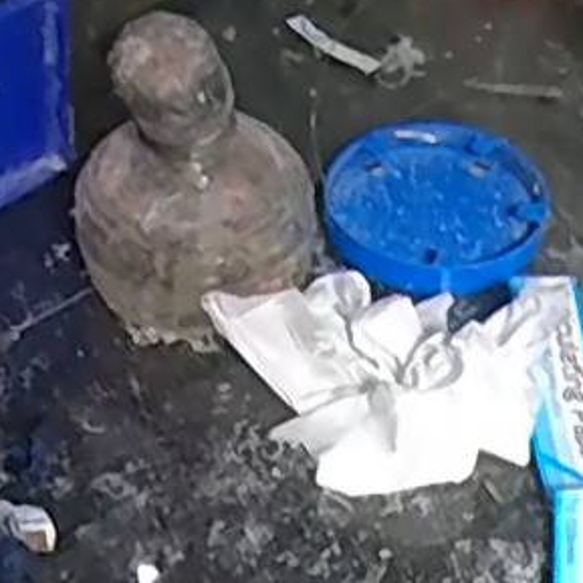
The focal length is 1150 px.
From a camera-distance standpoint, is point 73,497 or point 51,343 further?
point 51,343

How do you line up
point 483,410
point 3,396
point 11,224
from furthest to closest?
point 11,224, point 3,396, point 483,410

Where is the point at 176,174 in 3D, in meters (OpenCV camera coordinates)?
(-0.035, -0.036, 0.361)

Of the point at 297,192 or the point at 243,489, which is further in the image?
the point at 297,192

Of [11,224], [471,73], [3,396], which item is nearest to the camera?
[3,396]

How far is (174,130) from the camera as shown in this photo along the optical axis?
0.341 m

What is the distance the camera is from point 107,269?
0.376m

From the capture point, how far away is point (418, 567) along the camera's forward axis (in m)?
0.321

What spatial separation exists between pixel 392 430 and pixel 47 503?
0.335ft

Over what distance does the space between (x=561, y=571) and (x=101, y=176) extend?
0.619ft

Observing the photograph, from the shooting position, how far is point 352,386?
1.150 feet

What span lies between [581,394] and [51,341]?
0.572 ft

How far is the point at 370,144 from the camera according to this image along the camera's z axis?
0.443 meters

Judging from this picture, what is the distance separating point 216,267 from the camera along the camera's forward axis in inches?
14.31

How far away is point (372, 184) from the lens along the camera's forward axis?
0.437 metres

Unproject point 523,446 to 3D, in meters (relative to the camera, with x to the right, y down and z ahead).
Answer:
(0.070, 0.047, 0.343)

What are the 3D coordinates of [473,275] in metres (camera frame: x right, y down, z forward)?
(0.063, -0.006, 0.398)

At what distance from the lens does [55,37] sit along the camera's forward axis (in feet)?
1.332

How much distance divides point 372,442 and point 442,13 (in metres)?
0.254

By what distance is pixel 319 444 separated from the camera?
0.342 meters

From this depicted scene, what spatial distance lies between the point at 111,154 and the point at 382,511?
0.145 metres

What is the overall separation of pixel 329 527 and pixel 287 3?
272mm
